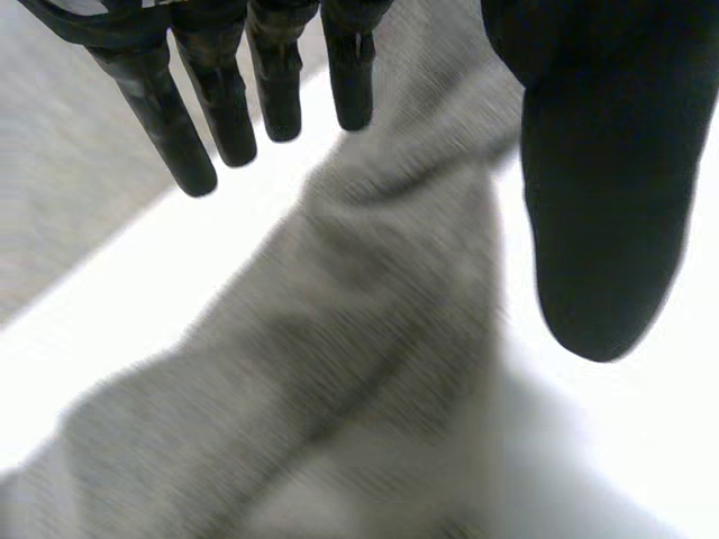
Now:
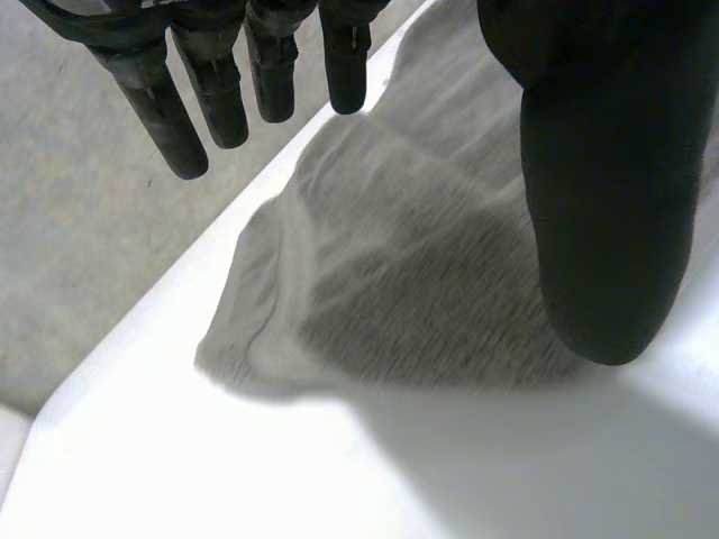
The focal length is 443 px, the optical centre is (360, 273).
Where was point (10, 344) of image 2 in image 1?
out of view
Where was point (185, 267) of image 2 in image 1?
[64, 289]
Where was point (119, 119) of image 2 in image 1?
[6, 139]
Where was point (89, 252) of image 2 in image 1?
out of view
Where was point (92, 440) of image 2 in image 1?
out of view
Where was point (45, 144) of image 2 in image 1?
out of view
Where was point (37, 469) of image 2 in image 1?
out of view
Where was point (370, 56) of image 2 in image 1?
hidden
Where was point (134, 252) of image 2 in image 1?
[10, 269]
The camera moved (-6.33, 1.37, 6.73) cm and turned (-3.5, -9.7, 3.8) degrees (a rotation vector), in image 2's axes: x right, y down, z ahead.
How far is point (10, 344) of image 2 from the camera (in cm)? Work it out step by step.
Same point in image 1: out of view, so can't triangulate
Depth ≈ 58.9 cm
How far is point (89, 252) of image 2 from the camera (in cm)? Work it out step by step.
Same point in image 1: out of view, so can't triangulate
Depth ≈ 60.3 cm
